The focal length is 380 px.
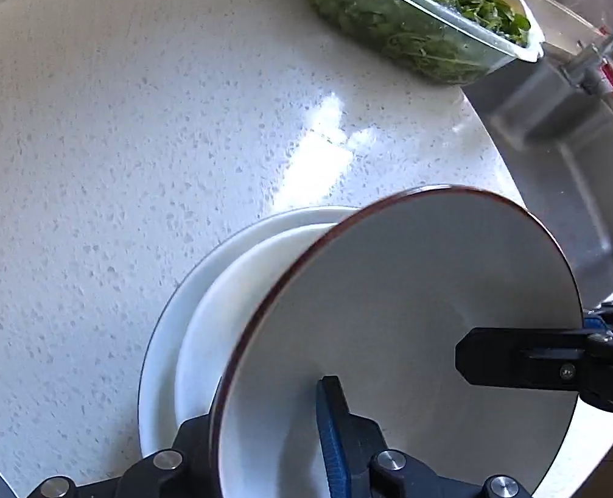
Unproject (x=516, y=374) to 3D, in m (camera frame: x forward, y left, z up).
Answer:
(0.112, -0.075, -0.041)

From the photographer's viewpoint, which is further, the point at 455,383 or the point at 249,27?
the point at 249,27

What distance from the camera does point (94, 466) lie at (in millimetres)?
138

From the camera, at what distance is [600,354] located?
88 mm

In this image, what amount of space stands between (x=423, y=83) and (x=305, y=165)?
17.0 cm

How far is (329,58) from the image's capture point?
0.938 ft

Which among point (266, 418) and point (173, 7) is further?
point (173, 7)

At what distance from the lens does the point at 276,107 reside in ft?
0.809

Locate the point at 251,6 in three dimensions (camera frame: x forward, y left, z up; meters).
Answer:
(0.288, 0.044, 0.223)

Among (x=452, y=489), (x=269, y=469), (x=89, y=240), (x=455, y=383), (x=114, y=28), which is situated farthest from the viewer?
(x=114, y=28)

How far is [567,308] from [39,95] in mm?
320

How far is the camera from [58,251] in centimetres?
16.9

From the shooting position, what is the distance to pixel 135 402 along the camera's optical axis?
15.8 centimetres

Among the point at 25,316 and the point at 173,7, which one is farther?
the point at 173,7

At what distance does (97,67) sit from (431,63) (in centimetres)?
27.5

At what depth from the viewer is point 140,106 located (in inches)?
8.52

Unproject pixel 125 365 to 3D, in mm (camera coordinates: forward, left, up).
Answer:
(162, 88, -55)

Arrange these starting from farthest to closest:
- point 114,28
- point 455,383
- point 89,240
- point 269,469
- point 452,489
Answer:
point 114,28 → point 89,240 → point 455,383 → point 269,469 → point 452,489

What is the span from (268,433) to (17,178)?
204 millimetres

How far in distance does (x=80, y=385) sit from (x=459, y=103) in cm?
37.4

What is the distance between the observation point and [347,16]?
0.288m

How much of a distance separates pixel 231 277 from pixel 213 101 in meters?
0.164

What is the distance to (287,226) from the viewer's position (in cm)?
12.9
